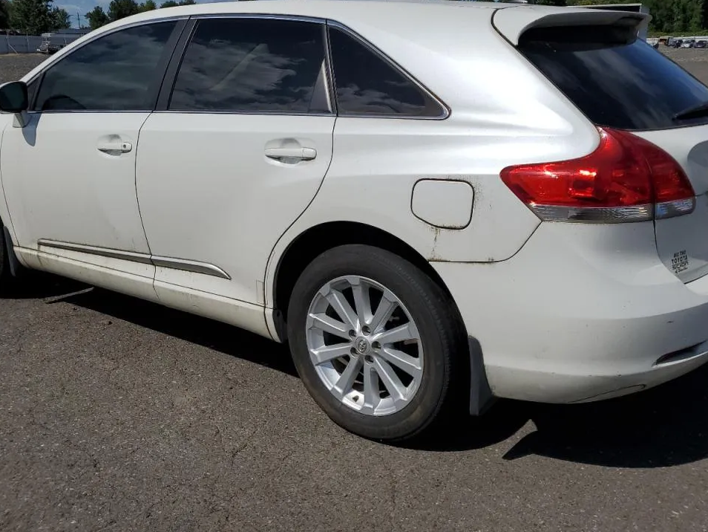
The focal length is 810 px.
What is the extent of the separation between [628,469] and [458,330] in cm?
86

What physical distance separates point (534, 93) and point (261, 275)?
4.54 ft

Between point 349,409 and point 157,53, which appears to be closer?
point 349,409

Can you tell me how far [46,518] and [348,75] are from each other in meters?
2.01

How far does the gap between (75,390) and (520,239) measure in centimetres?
225

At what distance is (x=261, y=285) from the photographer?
353cm

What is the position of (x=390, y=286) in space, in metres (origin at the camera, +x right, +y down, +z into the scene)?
(0.14, 0.08, 3.06)

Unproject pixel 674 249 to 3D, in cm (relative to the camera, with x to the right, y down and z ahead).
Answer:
(113, -6, 285)

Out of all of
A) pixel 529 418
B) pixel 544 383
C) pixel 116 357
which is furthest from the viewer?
pixel 116 357

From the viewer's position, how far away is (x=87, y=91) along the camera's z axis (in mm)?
4273

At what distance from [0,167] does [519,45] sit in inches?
122

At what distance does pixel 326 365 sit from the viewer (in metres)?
3.40

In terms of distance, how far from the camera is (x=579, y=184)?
8.82 ft

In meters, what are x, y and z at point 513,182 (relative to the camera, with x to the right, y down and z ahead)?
(0.54, -0.28, 2.74)

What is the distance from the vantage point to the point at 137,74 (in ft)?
13.3

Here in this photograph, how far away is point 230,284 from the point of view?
3.66m

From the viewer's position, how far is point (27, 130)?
445cm

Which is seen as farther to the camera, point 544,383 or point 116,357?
point 116,357

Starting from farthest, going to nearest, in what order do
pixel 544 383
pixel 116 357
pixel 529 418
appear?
1. pixel 116 357
2. pixel 529 418
3. pixel 544 383

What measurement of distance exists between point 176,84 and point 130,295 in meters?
1.15

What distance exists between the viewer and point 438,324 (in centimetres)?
296

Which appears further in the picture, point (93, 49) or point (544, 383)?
point (93, 49)

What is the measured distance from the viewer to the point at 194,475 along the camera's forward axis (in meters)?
3.08
